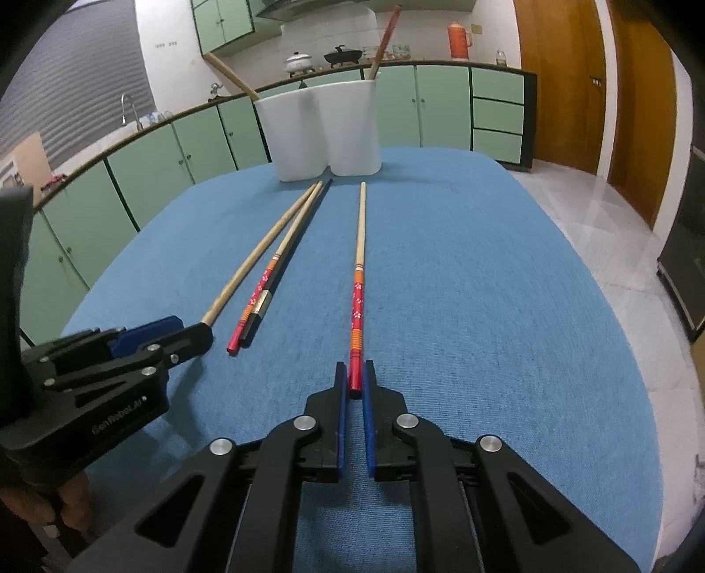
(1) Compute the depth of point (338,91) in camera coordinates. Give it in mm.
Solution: 233
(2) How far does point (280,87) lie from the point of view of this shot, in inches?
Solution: 61.9
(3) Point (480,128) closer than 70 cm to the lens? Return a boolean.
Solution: false
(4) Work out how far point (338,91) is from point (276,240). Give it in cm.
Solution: 18.5
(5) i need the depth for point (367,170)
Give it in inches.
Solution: 12.2
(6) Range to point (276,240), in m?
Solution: 0.227
